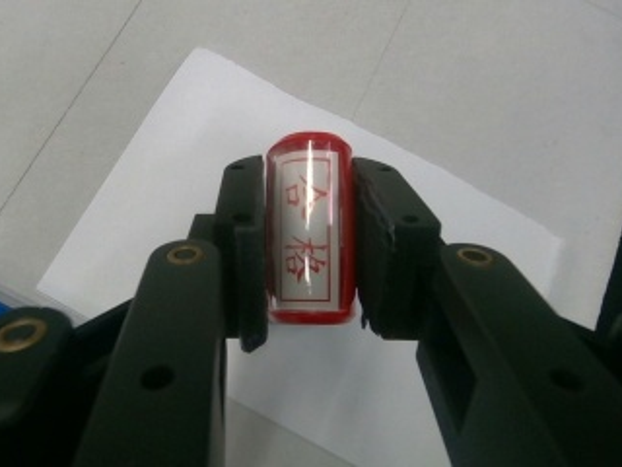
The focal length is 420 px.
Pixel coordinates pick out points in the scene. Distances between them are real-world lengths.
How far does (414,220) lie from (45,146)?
0.126 metres

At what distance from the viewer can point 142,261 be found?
13.5 cm

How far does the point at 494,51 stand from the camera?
17.5 cm

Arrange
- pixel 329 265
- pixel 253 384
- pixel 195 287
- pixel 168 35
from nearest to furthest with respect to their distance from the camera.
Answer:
pixel 195 287 < pixel 329 265 < pixel 253 384 < pixel 168 35

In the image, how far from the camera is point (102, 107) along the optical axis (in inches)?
5.65

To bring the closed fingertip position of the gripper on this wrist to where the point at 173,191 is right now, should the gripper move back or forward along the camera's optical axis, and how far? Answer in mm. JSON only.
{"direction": "forward", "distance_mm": 33}

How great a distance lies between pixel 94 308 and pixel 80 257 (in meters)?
0.017

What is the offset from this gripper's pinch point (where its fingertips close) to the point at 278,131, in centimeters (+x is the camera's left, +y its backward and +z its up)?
(0.8, -4.3, 3.2)

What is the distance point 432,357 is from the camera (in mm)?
83

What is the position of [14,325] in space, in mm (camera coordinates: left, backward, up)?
(45, -60, -14)

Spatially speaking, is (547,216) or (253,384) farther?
(547,216)

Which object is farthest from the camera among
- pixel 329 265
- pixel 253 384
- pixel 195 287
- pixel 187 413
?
pixel 253 384

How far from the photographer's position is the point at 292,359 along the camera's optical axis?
13.6cm

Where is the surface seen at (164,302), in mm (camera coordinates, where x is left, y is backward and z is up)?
(23, -65, -11)

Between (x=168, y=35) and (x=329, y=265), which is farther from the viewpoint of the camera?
(x=168, y=35)

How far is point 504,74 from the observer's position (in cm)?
17.3

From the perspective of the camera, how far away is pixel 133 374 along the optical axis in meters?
0.052

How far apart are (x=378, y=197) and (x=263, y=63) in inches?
3.53

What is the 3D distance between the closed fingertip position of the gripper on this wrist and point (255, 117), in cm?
5.9

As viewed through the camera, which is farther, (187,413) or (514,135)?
(514,135)

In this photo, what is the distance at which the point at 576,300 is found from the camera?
156 millimetres

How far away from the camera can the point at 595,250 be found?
16.2 cm

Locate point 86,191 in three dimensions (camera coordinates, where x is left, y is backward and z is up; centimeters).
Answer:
(7.6, -13.7, 1.4)

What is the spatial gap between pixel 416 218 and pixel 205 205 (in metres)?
0.080

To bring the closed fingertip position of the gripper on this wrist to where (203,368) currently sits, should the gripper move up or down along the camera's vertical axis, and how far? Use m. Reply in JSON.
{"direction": "down", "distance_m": 0.022}

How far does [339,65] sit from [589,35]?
10.9 cm
